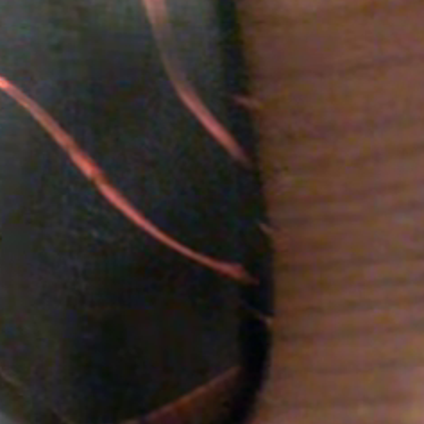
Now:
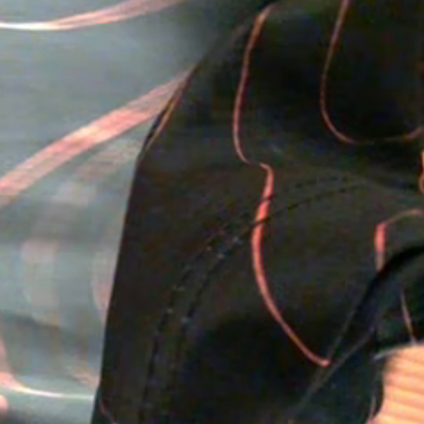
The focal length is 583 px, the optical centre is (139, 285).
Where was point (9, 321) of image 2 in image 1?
out of view
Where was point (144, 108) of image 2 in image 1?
out of view
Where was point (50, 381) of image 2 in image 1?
out of view
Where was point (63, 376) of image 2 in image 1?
out of view
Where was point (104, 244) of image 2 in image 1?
out of view
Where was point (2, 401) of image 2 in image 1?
out of view
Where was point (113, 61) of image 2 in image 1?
out of view
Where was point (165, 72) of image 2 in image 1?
out of view
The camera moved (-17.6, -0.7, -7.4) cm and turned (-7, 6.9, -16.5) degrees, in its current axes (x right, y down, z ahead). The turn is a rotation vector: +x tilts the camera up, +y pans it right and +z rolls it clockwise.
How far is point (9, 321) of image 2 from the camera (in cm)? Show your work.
Same point in image 1: out of view, so can't triangulate
Estimated depth ≈ 17.6 cm
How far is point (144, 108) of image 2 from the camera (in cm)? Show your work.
Same point in image 1: out of view, so can't triangulate
Estimated depth ≈ 15.1 cm
